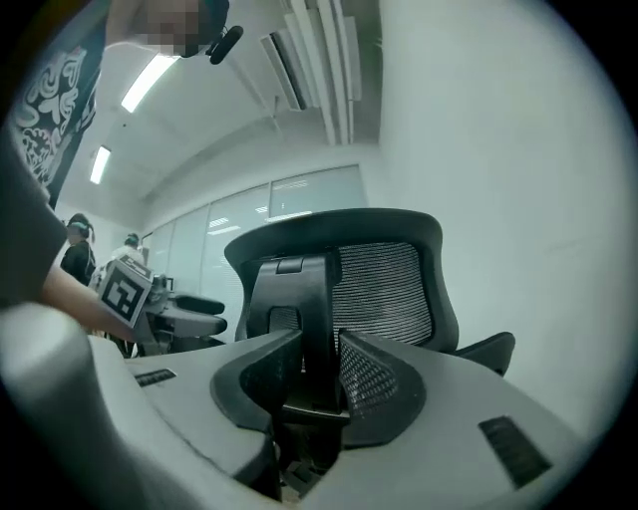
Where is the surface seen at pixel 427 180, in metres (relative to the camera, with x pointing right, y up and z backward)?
(0.630, 0.422, -0.716)

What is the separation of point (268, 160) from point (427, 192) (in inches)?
76.98

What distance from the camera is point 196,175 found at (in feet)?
7.320

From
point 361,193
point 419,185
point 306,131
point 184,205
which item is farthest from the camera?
point 184,205

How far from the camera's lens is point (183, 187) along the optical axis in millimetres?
2274

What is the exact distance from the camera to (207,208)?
195.7cm

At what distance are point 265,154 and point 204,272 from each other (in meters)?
1.842

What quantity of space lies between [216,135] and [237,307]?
101.38 inches

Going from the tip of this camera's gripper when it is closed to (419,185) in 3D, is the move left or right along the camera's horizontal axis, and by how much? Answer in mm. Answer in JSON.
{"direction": "right", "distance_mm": 656}

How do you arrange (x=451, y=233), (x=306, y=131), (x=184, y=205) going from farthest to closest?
(x=184, y=205) → (x=306, y=131) → (x=451, y=233)

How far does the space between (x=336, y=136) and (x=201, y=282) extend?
253.6cm

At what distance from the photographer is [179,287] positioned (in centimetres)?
179.2

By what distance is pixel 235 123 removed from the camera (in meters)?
1.638

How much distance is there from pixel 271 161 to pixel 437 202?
1.978 metres

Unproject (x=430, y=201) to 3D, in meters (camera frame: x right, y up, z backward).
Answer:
(0.641, 0.297, -0.727)

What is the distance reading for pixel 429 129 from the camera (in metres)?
0.547

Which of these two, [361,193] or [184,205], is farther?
[184,205]

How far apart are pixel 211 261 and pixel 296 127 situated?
2294mm

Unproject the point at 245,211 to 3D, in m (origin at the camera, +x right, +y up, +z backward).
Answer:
(-0.918, 0.522, -1.749)

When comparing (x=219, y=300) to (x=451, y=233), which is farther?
(x=219, y=300)

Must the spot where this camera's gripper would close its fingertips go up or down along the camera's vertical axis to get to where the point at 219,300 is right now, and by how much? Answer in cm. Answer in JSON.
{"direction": "down", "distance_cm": 51.4}

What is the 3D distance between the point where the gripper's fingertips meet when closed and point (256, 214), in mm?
1824

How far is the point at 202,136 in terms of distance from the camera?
1682 millimetres

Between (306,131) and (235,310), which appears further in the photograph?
(306,131)

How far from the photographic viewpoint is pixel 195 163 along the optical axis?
212.9 cm

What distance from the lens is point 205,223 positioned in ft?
6.227

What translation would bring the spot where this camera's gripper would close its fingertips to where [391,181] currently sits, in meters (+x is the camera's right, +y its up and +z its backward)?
(0.727, 0.764, -1.226)
